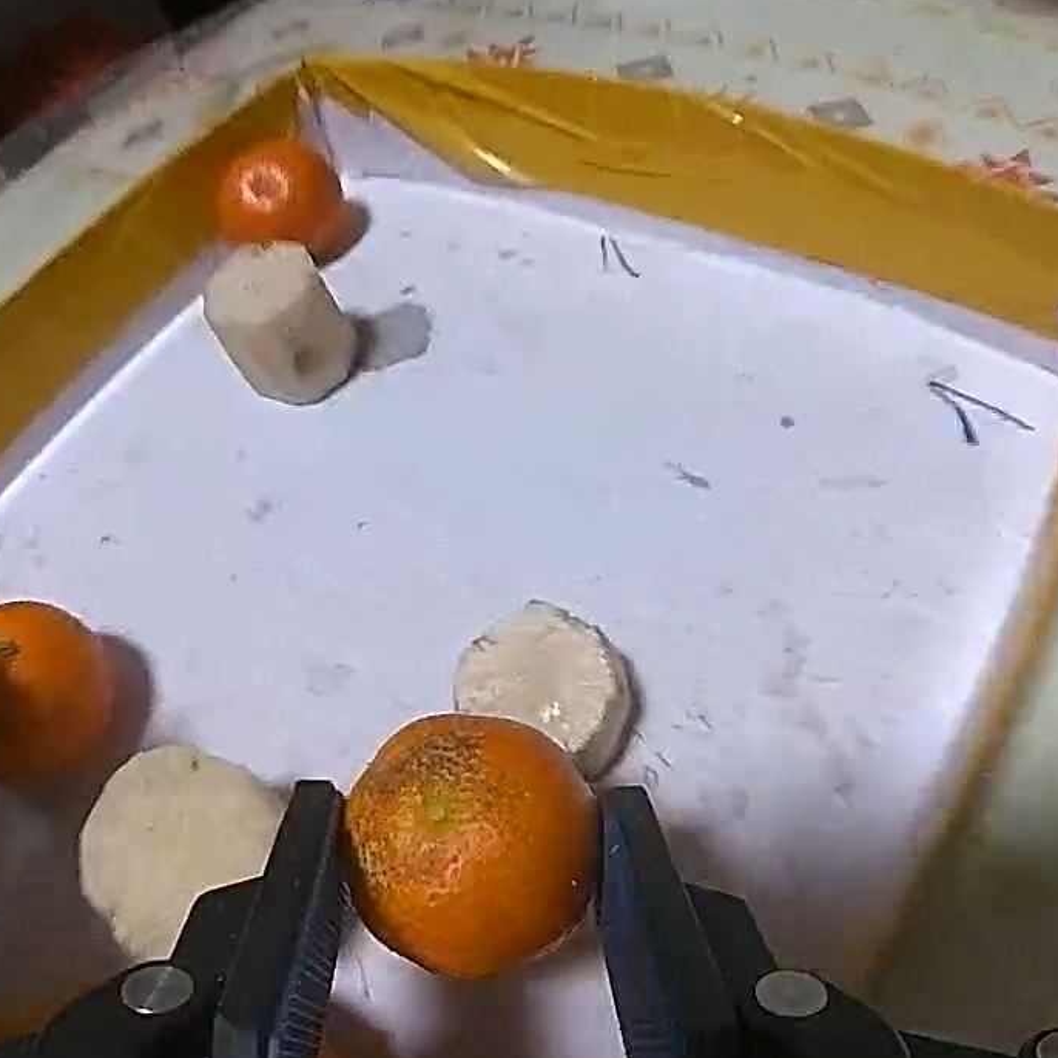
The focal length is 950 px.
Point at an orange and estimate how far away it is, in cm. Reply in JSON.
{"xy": [469, 819], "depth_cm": 10.6}
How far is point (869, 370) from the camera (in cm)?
18.6
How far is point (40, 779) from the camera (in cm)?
16.6
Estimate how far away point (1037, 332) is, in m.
0.17
